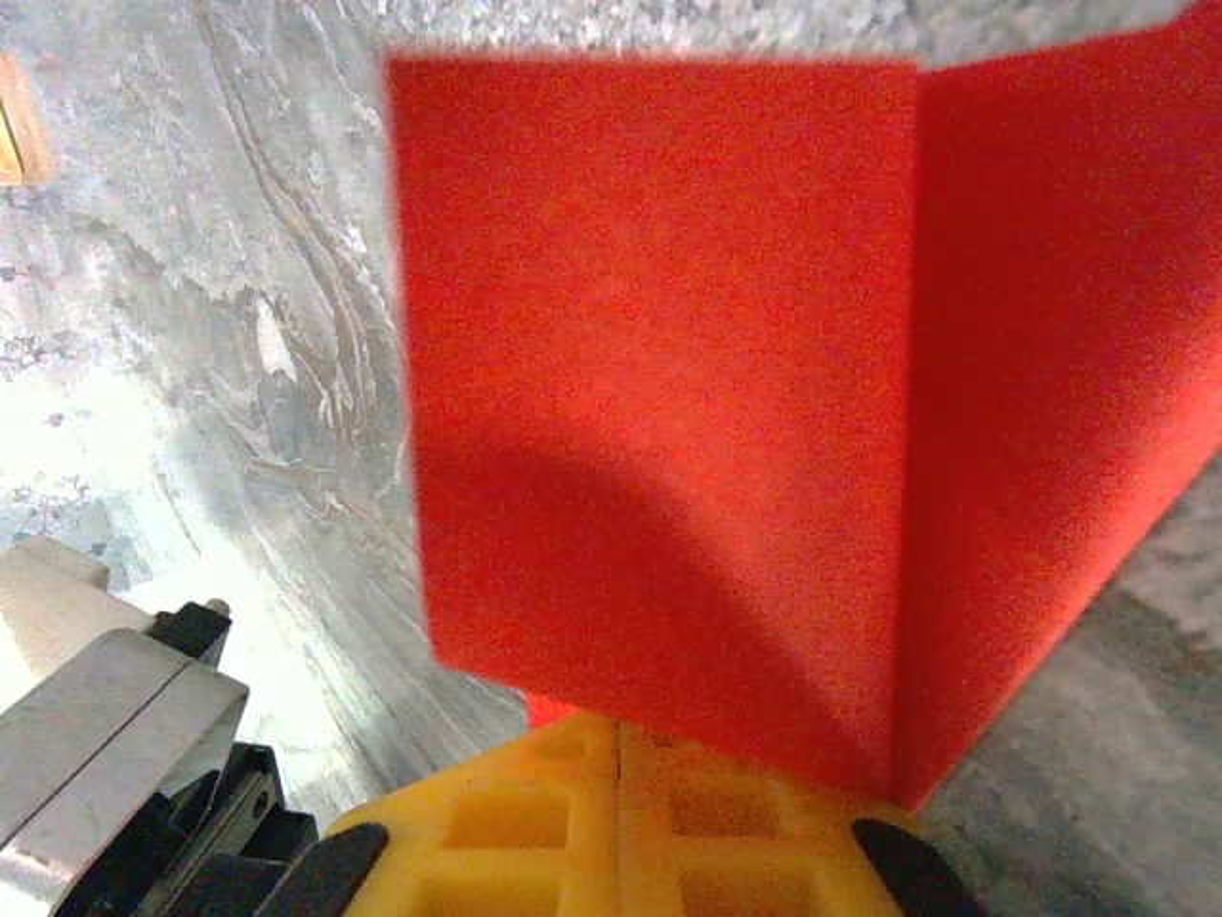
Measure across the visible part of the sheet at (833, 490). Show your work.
Physical size: about 5.8 cm
Edge pixels: (805, 63), (853, 789)
Apparent size = sqrt((853 - 805)^2 + (789 - 63)^2) = 728 px
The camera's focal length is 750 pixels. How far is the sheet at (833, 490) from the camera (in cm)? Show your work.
Distance from the camera = focal length * physical size / apparent size = 750 * 5.8 / 728 = 6.0 cm
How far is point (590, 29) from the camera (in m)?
0.068
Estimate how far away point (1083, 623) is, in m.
0.050
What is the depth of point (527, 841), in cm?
7.1
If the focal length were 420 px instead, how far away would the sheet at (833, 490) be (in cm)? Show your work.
Distance from the camera = focal length * physical size / apparent size = 420 * 5.8 / 728 = 3.3 cm
